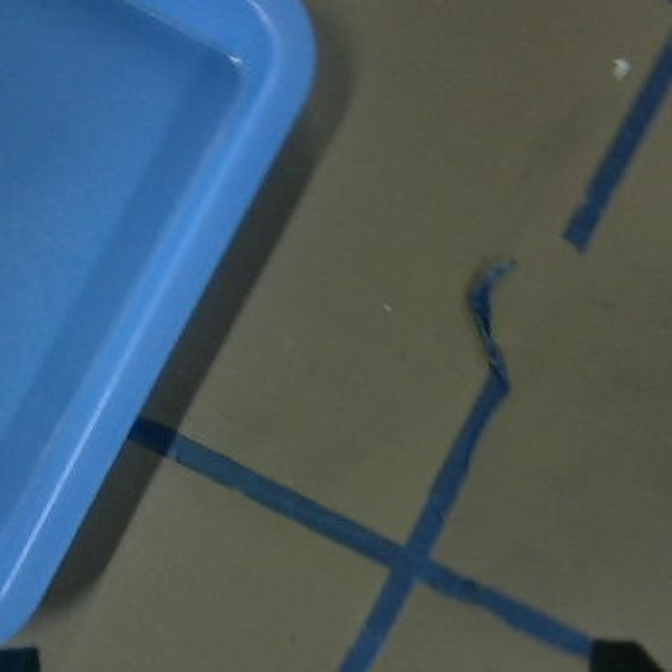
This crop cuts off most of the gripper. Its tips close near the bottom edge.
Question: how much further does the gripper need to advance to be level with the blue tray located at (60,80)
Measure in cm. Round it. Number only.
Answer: 19

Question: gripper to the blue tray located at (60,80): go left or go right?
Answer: left

